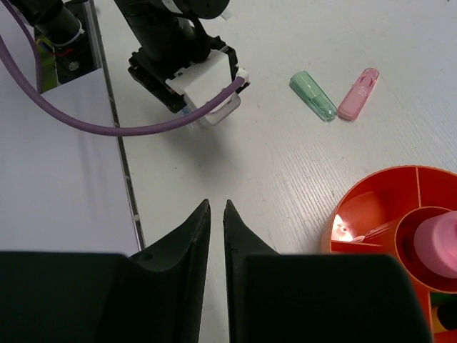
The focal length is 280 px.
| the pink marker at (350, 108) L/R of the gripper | Right. |
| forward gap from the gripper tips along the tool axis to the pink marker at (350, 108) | 22 cm. |
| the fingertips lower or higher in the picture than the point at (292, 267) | Higher. |
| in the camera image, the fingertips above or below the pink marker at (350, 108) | Below. |
